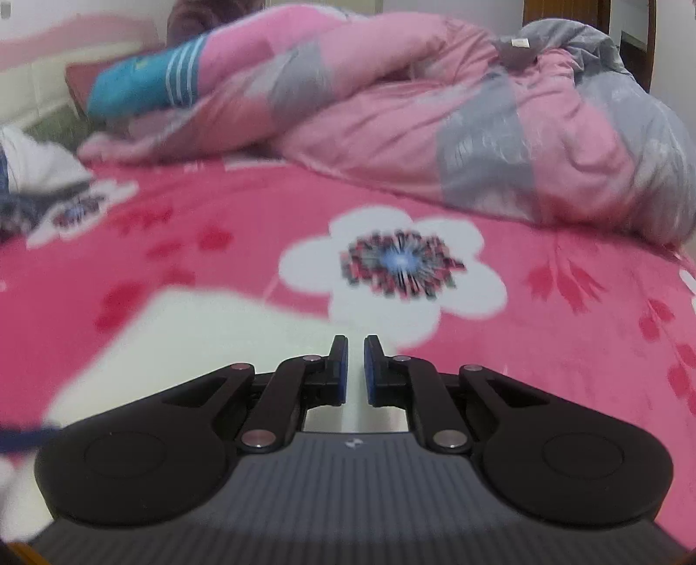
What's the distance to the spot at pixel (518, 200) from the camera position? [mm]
406 millimeters
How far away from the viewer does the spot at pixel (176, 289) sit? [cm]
30.8 centimeters
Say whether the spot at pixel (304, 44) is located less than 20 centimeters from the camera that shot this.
no
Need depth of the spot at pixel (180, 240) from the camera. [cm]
38.1 centimeters
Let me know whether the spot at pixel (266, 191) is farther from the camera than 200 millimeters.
yes
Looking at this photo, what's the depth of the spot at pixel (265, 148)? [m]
0.613 meters
